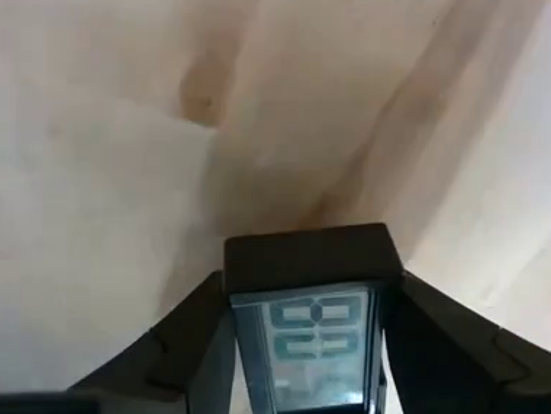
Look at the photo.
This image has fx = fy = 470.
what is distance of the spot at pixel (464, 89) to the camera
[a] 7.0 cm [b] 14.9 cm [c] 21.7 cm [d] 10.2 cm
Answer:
[d]
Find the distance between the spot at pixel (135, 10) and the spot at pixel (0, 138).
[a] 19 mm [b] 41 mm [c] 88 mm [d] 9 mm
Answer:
[b]
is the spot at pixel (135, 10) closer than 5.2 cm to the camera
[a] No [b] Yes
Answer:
[a]
